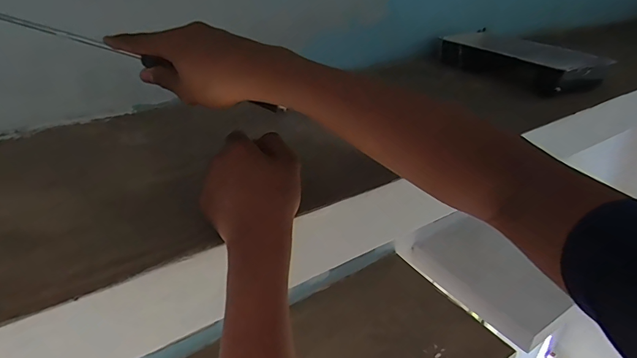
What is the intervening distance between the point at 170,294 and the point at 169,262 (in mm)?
31

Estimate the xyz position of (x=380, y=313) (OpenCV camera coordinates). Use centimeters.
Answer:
(15.6, 34.1, 100.4)

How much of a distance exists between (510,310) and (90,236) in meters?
1.054

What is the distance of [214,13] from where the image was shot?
0.917 meters

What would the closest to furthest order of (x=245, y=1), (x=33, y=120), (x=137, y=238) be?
(x=137, y=238)
(x=33, y=120)
(x=245, y=1)

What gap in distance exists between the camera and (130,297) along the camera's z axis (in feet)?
1.067

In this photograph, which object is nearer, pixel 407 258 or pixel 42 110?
pixel 42 110

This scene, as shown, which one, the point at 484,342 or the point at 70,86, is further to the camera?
the point at 484,342

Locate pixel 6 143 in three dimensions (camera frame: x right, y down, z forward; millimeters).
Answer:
(-423, -49, 536)

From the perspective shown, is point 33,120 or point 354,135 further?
point 33,120

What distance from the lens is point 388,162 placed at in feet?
1.168

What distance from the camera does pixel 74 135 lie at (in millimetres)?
558

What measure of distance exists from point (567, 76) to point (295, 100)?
0.627 metres

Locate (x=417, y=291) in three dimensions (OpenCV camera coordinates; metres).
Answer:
(0.261, 0.297, 1.045)

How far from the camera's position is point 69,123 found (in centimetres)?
59.2

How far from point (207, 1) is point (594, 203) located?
855mm

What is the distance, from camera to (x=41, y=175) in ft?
1.499

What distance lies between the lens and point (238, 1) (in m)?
0.867

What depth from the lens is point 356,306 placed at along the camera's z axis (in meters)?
1.016

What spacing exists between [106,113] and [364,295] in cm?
75.6

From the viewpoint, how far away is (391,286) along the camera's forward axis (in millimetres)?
1064

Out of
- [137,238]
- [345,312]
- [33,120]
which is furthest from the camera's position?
[345,312]

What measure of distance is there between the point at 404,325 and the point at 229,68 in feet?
2.711
